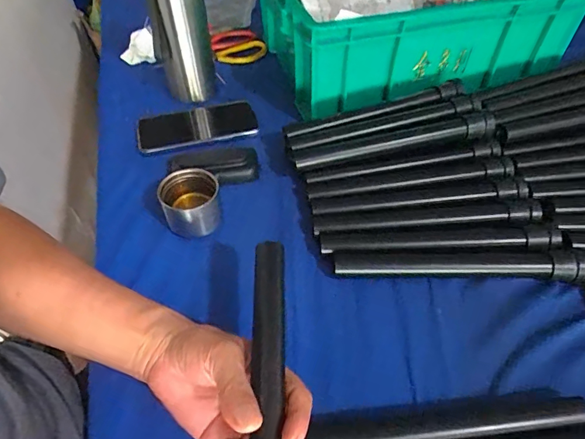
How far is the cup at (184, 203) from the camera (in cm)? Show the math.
Edges: (188, 168), (188, 238)
Real span ≈ 7.5 cm
Span in the image = 238 - 168 = 70 px
Focal length ≈ 420 px
Depth = focal length * real span / span in the image = 420 * 7.5 / 70 = 45.0 cm
